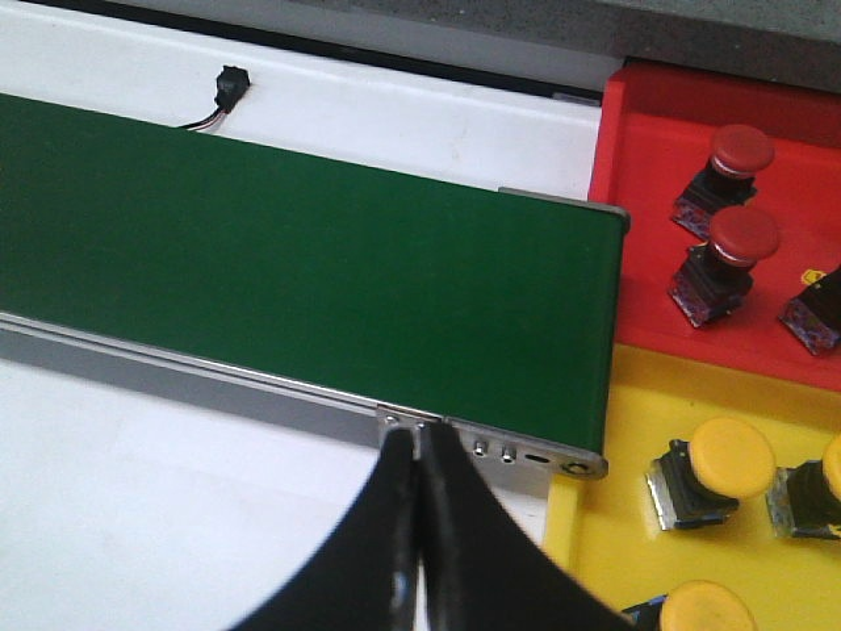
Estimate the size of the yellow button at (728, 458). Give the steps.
Physical size ≈ 3.6 cm
Endpoints: (690, 458), (773, 458)
Apparent size = 773 − 690 = 83 px
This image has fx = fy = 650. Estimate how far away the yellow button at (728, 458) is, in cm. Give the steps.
Distance from the camera = focal length × physical size / apparent size = 650 × 3.6 / 83 = 28.2 cm
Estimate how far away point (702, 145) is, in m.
0.502
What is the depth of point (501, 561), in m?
0.072
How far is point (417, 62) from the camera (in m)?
0.552
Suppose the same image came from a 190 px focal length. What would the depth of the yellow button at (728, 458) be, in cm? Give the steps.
Distance from the camera = focal length × physical size / apparent size = 190 × 3.6 / 83 = 8.2 cm
